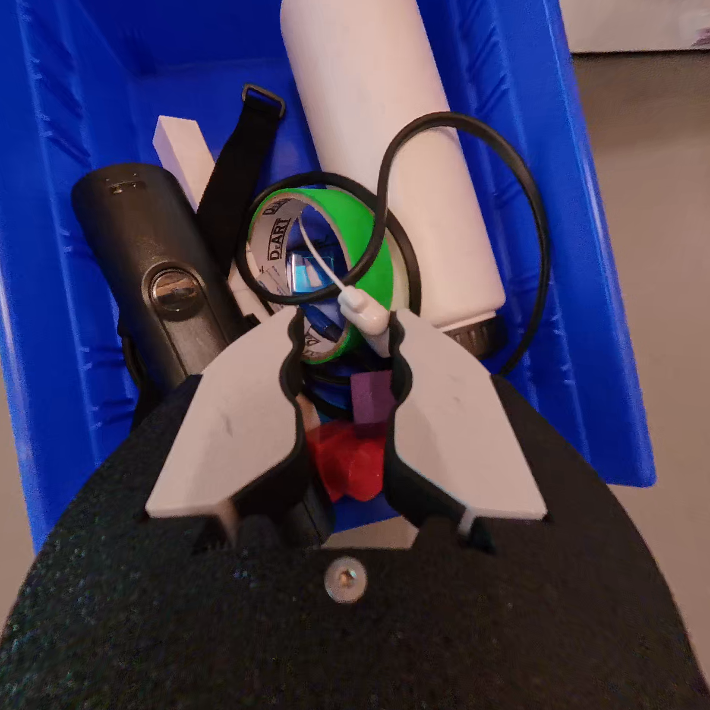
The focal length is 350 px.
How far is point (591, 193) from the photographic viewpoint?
0.442ft

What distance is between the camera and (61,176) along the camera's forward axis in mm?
137

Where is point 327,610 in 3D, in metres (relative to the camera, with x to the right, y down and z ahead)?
(-0.004, 0.034, 0.047)

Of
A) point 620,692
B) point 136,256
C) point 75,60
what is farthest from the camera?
point 75,60

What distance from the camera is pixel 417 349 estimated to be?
103 mm

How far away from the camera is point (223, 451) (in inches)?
2.84

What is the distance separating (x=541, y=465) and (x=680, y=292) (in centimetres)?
28.3

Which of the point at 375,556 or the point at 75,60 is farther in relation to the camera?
the point at 75,60

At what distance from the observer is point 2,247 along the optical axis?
0.11 m

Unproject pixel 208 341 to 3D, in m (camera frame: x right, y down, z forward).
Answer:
(-0.059, -0.006, 0.139)

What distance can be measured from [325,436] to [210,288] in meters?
0.09

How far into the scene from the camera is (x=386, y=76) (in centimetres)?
15.3

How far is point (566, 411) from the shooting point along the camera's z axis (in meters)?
0.17

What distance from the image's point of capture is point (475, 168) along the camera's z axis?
0.19 m

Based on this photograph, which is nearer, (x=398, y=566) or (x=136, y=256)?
(x=398, y=566)

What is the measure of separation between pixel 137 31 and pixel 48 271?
162 mm

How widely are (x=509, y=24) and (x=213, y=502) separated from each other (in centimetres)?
21.7

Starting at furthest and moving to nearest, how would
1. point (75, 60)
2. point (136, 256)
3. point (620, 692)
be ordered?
point (75, 60) > point (136, 256) > point (620, 692)

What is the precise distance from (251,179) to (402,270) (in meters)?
0.10

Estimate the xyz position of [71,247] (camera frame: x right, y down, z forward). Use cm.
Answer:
(-11.2, -4.3, 13.4)

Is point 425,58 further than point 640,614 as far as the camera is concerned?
Yes

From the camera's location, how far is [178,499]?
2.51 inches

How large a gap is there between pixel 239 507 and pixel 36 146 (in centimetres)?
16.1
